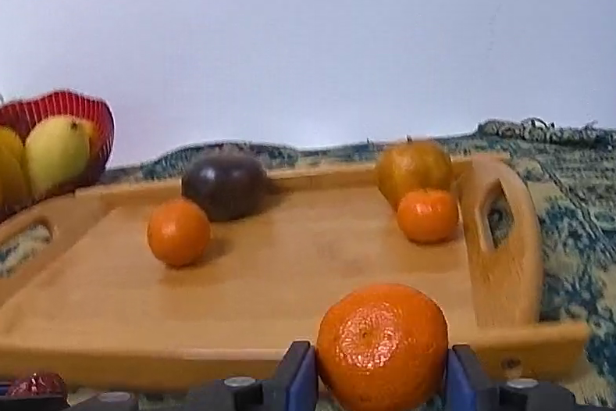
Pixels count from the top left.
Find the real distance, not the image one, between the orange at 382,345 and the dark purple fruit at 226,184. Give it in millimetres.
300 millimetres
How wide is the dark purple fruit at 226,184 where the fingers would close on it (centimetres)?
6.5 centimetres
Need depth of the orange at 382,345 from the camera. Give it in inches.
5.4 inches
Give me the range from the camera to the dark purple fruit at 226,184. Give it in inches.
16.1 inches
